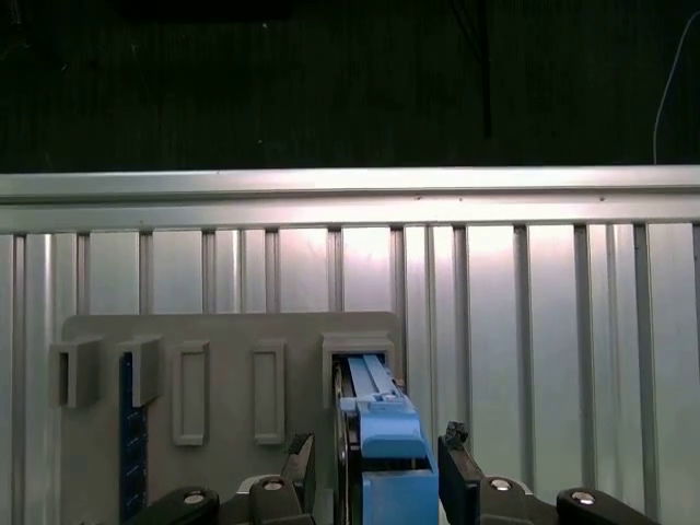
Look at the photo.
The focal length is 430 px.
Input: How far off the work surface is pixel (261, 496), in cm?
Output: 16.8cm
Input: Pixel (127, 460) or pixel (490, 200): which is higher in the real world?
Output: pixel (127, 460)
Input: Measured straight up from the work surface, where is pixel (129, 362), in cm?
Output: 2.7cm
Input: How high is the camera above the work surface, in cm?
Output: 27.2cm
